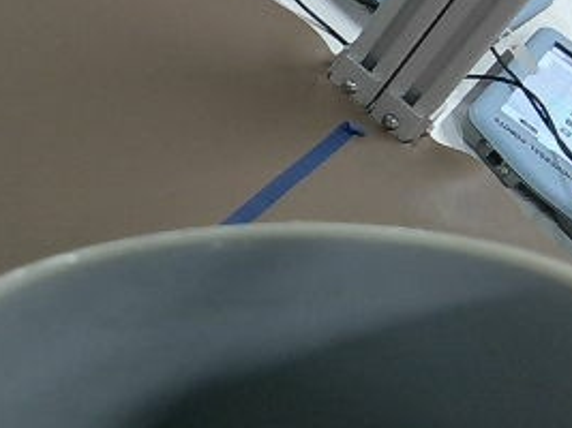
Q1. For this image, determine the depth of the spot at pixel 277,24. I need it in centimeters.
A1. 62cm

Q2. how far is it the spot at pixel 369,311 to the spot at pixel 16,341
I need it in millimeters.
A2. 54mm

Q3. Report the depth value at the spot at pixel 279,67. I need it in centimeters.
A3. 60cm

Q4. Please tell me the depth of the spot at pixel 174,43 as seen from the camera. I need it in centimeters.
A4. 57cm

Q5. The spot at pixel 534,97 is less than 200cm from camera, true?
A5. Yes

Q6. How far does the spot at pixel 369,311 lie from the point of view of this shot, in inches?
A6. 6in

